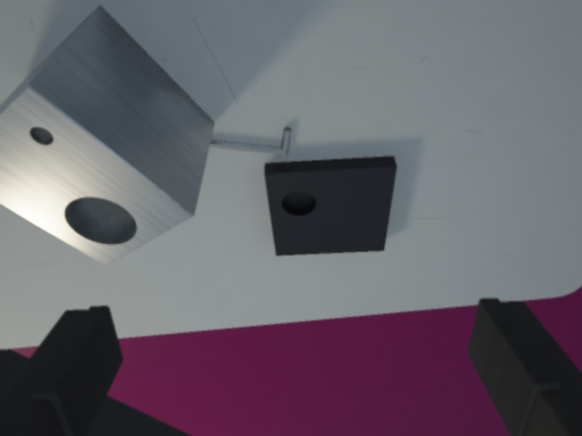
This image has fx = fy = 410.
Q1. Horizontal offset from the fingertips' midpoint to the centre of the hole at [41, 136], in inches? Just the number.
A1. 3.4

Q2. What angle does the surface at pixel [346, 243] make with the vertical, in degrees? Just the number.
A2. 90

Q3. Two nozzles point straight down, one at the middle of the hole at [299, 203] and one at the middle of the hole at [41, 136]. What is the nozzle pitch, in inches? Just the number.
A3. 4.6

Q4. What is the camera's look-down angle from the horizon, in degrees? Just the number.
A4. 44

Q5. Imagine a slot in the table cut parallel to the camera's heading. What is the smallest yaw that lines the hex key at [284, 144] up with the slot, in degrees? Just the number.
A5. 82

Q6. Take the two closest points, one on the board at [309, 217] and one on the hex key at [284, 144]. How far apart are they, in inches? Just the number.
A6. 0.2

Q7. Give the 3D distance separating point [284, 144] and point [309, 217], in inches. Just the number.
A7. 1.9

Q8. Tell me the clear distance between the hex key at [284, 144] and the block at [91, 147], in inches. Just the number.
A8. 0.2

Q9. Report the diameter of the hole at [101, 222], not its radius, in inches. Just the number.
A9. 1.0

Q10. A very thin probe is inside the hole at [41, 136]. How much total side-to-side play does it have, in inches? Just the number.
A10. 0.3

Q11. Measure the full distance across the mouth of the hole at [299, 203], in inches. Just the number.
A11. 0.7

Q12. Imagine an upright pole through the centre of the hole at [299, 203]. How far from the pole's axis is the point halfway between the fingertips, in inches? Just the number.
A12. 1.9

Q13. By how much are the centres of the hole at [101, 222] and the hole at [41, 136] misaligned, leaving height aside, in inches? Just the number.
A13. 1.5

